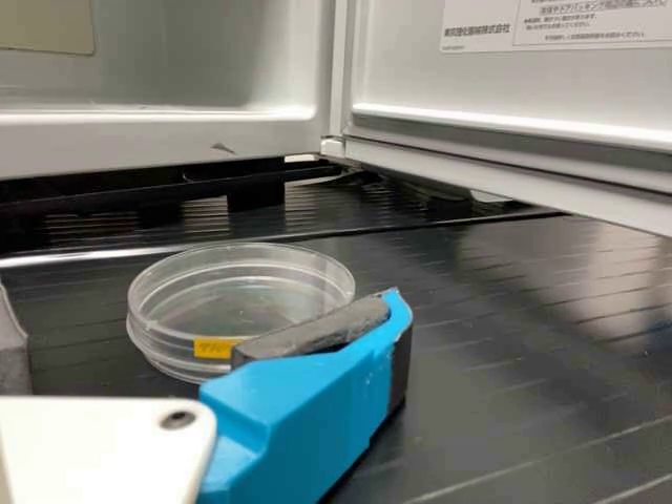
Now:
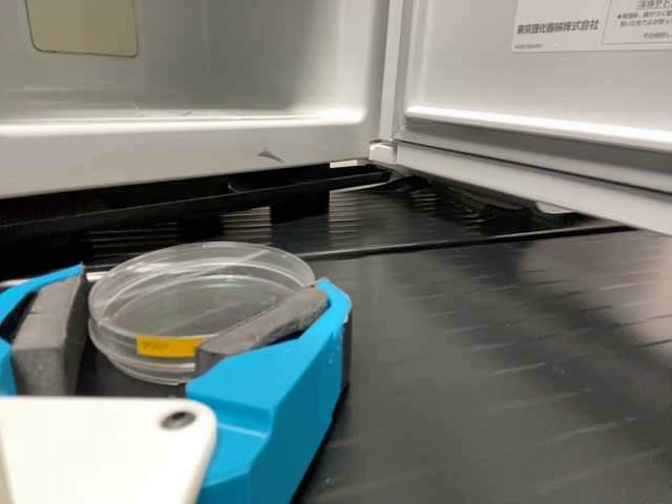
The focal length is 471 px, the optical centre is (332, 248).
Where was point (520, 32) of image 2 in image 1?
[446, 34]
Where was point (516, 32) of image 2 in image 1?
[443, 34]
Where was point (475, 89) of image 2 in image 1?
[411, 87]
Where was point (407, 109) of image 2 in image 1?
[354, 106]
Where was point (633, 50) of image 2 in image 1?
[539, 51]
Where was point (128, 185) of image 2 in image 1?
[87, 173]
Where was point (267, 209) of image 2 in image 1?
[224, 198]
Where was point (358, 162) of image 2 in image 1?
[311, 156]
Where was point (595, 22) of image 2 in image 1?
[507, 26]
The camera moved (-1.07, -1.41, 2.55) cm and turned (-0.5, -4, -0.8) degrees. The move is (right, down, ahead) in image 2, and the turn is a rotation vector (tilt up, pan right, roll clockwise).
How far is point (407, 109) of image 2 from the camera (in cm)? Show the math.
Same point in image 1: (354, 106)
Lens distortion: small
With the camera's turn undone = (354, 106) rotated by (0.5, 4, 0.8) degrees = (389, 101)
Disparity in x = 389 - 407 = -18 px
Pixels from centre = 389 - 332 = 57 px
Depth = (focal length · move right - pixels from centre · move ahead) / disparity = (471 · (-1.07) - 57 · 2.55) / (-18) = (-503.97 - 145.35) / (-18) = -649.32 / (-18) = 36.1 cm
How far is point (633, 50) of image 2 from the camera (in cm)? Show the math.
Same point in image 1: (539, 51)
Lens distortion: small
With the camera's turn undone = (539, 51) rotated by (0.5, 4, 0.8) degrees = (583, 43)
Disparity in x = 583 - 633 = -50 px
Pixels from centre = 583 - 332 = 251 px
Depth = (focal length · move right - pixels from centre · move ahead) / disparity = (471 · (-1.07) - 251 · 2.55) / (-50) = (-503.97 - 640.05) / (-50) = -1144.02 / (-50) = 22.9 cm
